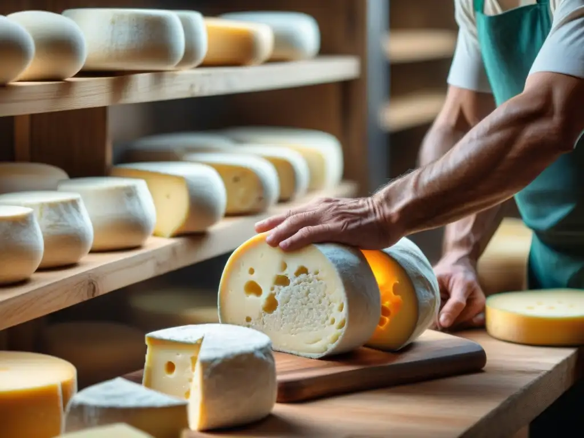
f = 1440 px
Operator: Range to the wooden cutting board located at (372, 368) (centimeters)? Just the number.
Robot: 192.7
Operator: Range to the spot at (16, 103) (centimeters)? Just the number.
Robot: 189.4
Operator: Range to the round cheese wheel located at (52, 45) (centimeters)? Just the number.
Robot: 197.9
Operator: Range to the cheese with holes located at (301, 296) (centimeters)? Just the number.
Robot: 194.9
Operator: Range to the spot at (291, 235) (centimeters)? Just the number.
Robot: 196.4
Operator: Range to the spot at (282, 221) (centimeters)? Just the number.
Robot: 201.1
